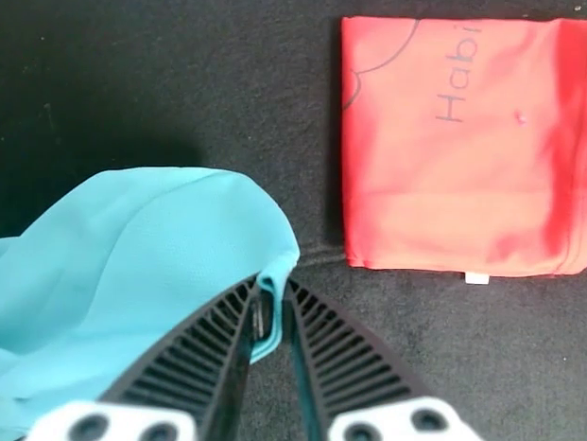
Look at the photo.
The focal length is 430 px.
[request] Say whether the spot at pixel x=490, y=430 is located less than 50 centimetres from the camera that shot this.
[reply] yep
[request] Say whether the spot at pixel x=507, y=296 is located less than 50 centimetres from the camera that shot this.
[reply] yep
[request] Say whether the spot at pixel x=70, y=98 is located less than 20 centimetres from the camera that shot this.
[reply] nope
[request] Say whether the spot at pixel x=546, y=23 is located less than 15 centimetres from the camera that shot this.
[reply] nope
[request] Say whether the spot at pixel x=472, y=415 is located less than 10 centimetres from the camera that shot this.
[reply] nope
[request] Say whether the spot at pixel x=33, y=187 is located less than 10 centimetres from the camera that shot this.
[reply] nope
[request] Find the distance between the spot at pixel x=386, y=262 and the camera. (in cm) Just the number.
[reply] 24.2
